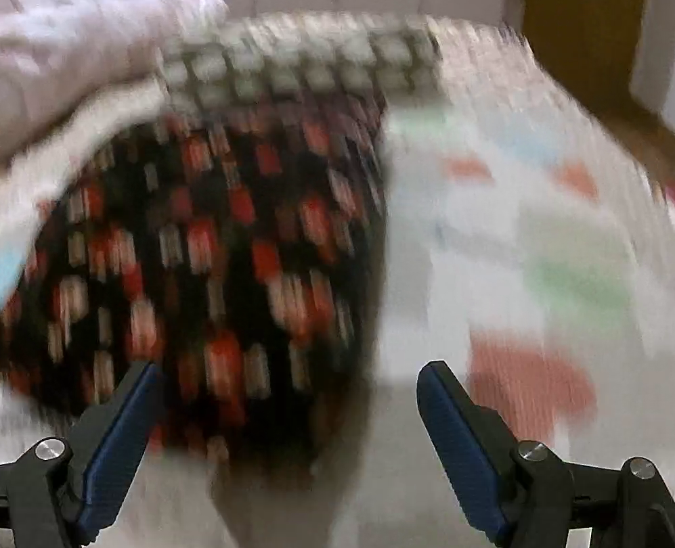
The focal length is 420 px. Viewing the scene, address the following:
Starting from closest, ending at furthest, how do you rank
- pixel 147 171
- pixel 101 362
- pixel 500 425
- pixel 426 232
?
pixel 500 425 → pixel 101 362 → pixel 147 171 → pixel 426 232

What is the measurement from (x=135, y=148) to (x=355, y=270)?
0.564 ft

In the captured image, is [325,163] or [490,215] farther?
[490,215]

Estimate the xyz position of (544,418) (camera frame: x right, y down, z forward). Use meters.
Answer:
(0.126, 0.087, 0.218)

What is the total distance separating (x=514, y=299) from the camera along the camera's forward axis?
289 mm

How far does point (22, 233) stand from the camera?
1.098ft

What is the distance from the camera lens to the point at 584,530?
0.541ft

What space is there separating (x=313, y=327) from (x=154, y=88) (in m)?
0.674

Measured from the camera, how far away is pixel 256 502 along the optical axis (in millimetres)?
181

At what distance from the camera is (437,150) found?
46.2 cm

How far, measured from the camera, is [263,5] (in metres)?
1.782

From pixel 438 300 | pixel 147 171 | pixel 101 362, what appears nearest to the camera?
pixel 101 362

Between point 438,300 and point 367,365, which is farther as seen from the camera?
point 438,300

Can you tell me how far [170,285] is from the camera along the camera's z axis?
0.188 metres

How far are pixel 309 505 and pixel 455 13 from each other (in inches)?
86.98

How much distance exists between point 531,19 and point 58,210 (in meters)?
2.898

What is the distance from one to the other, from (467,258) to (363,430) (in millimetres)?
167

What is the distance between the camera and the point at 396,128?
502mm

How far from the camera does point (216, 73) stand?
0.507 m

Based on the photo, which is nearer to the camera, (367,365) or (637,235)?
(367,365)

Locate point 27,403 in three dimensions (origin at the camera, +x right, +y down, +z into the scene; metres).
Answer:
(-0.198, 0.089, 0.206)

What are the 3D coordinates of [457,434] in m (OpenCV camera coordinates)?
(0.028, 0.037, 0.087)

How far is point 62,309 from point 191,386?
8.7cm
